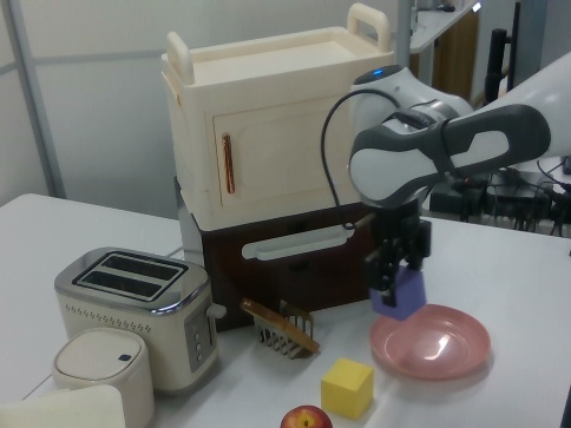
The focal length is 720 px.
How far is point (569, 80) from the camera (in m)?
0.687
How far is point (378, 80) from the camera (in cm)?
91.7
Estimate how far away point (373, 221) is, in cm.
104.1
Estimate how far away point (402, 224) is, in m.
1.022
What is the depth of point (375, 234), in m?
1.049
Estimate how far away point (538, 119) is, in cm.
70.3
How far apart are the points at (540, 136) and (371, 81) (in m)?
0.273
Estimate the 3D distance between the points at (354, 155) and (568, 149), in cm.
24.3
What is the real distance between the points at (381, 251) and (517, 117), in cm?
36.6
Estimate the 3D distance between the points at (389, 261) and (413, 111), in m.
0.258
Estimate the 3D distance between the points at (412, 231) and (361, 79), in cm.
23.2
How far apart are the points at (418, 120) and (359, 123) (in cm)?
10.9
